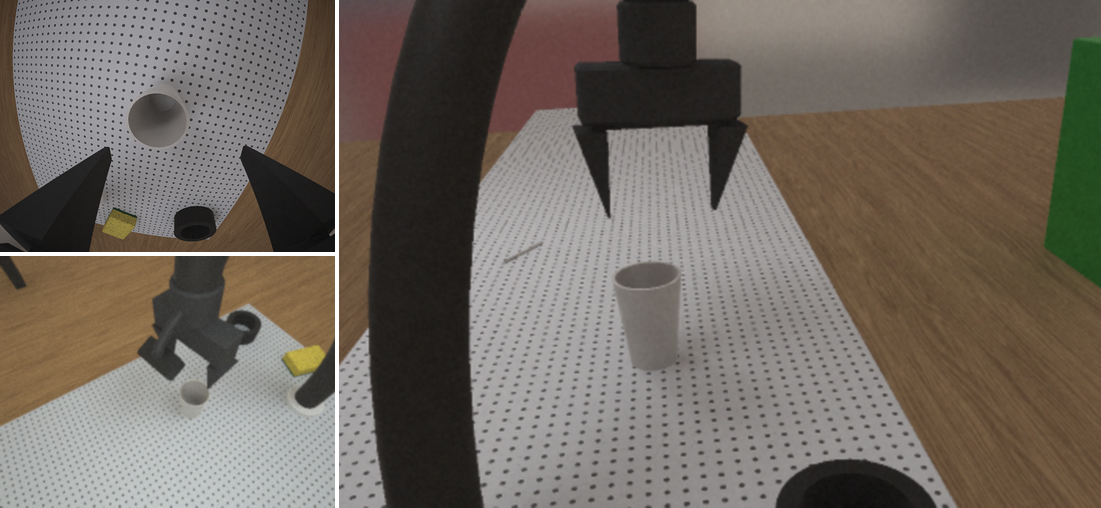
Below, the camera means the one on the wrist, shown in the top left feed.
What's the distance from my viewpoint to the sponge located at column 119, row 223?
37.5 centimeters
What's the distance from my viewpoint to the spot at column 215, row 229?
35.2 centimeters
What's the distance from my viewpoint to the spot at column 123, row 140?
30.7 centimeters
